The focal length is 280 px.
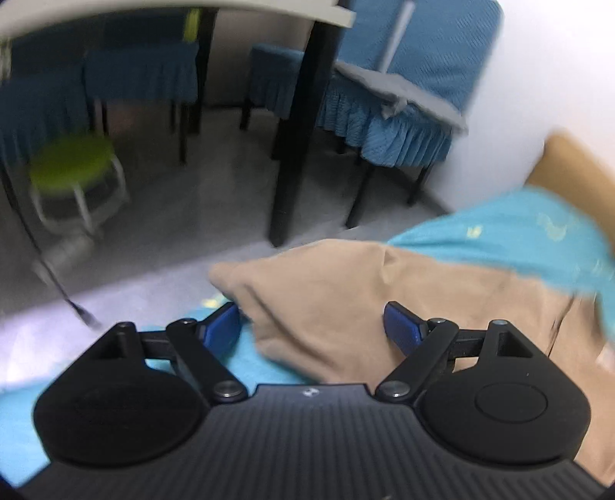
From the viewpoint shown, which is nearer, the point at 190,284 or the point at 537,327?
the point at 537,327

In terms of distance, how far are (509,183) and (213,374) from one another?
1.026 m

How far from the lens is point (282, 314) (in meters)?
0.109

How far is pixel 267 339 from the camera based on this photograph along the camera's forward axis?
11.5 centimetres

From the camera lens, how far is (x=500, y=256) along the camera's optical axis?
26.0 centimetres

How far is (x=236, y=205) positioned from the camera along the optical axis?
2.819 ft

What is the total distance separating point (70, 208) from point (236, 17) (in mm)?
1141

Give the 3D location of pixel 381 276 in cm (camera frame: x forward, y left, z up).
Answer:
(15.3, -3.8, -2.2)

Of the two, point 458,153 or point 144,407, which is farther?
point 458,153

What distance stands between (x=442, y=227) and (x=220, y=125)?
4.095 ft

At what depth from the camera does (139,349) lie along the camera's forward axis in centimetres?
6.7

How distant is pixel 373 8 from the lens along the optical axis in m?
0.892

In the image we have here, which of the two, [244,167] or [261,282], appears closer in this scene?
[261,282]

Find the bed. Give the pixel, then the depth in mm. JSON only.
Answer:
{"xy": [519, 227], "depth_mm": 329}

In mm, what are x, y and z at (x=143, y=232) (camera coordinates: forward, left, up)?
(693, 466, 11)

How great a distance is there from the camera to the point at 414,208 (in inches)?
42.37

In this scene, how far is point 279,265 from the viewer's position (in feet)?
0.434

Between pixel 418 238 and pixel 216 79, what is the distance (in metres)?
1.413

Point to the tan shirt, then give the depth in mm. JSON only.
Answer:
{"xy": [346, 292], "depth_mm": 134}
